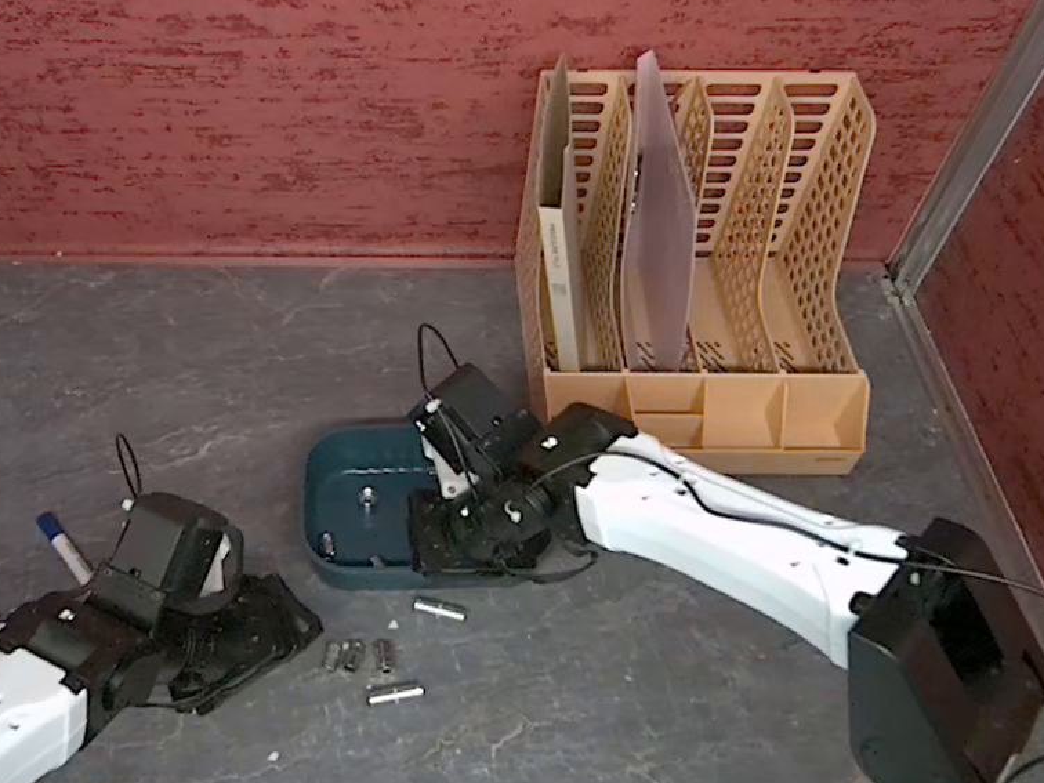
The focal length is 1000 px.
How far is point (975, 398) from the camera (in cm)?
113.8
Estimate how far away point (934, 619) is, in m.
0.54
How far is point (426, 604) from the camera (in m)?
0.94
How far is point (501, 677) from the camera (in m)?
0.91
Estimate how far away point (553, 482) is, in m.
0.61
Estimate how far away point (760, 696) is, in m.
0.90
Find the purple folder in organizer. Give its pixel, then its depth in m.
(656, 340), 1.153 m
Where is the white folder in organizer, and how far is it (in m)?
(554, 242), 0.885 m
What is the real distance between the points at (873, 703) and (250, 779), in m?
0.54
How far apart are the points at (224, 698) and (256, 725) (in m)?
0.12
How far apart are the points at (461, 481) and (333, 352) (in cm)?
45.6
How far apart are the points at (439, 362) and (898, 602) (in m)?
0.70
